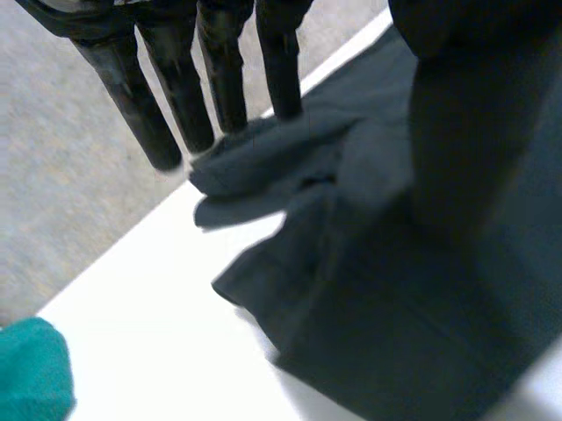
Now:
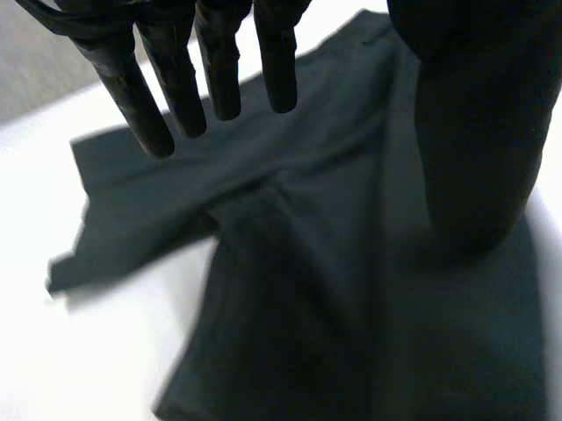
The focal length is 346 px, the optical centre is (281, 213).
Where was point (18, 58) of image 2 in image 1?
[97, 190]
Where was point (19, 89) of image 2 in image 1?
[103, 220]
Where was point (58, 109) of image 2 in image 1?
[140, 229]
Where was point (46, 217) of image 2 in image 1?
[142, 376]
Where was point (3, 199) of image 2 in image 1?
[92, 355]
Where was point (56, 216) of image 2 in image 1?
[154, 371]
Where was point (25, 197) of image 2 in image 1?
[115, 348]
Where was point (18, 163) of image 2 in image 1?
[107, 302]
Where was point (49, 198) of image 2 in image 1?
[142, 344]
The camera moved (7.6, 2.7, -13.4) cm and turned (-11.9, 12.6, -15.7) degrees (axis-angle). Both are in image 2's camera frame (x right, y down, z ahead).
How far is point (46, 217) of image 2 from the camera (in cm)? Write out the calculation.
In image 1: (142, 376)
Lens distortion: small
Without the rotation = (142, 376) rotated by (11.9, -12.6, 15.7) degrees = (23, 255)
Disparity in y = 255 - 217 = 38 px
Pixels from centre = 255 - 213 = 42 px
Depth = (focal length * move down - pixels from centre * move ahead) / disparity = (346 * 2.7 - 42 * (-13.4)) / 38 = (934.2 - (-562.8)) / 38 = 1497 / 38 = 39.4 cm
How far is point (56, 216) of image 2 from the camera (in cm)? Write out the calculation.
In image 1: (154, 371)
Lens distortion: small
Without the rotation = (154, 371) rotated by (11.9, -12.6, 15.7) degrees = (38, 253)
Disparity in y = 253 - 216 = 37 px
Pixels from centre = 253 - 213 = 40 px
Depth = (focal length * move down - pixels from centre * move ahead) / disparity = (346 * 2.7 - 40 * (-13.4)) / 37 = (934.2 - (-536)) / 37 = 1470.2 / 37 = 39.7 cm
